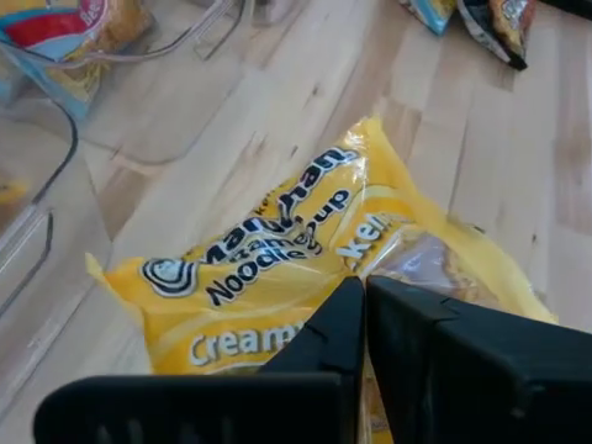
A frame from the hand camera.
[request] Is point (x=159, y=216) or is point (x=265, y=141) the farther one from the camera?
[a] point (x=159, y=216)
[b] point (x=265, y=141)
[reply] [b]
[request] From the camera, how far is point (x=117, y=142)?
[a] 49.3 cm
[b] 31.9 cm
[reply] [b]
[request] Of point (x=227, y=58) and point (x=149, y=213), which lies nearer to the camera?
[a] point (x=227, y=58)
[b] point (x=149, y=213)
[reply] [b]
